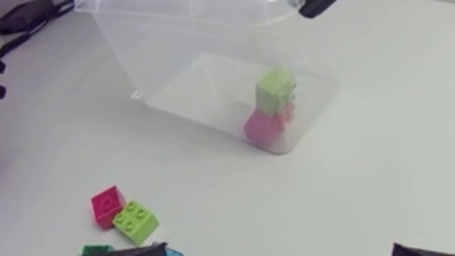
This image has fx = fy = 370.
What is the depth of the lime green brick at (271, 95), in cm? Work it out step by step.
True size ≈ 4.3 cm
Edges: (259, 108), (293, 74)
Size in the image = sqrt((293 - 259)^2 + (108 - 74)^2) = 48 px
Distance = focal length * true size / size in the image = 370 * 4.3 / 48 = 33.1 cm
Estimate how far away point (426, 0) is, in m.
0.59
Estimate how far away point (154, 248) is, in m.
0.10
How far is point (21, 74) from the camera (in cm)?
64.0
